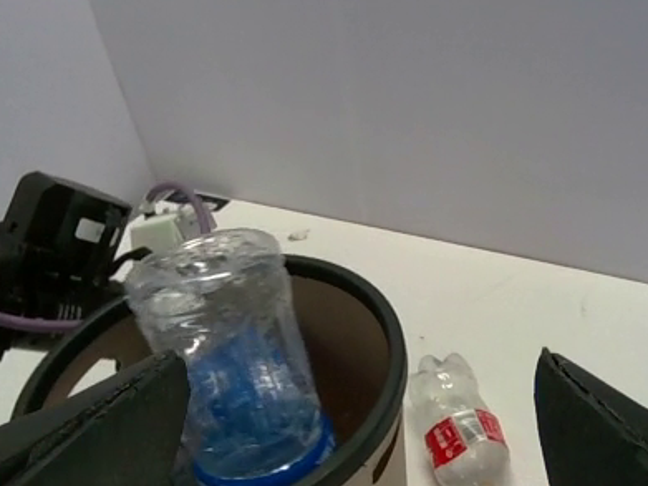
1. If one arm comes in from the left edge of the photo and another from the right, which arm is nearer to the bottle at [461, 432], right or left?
right
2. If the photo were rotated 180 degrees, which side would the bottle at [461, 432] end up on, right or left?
left
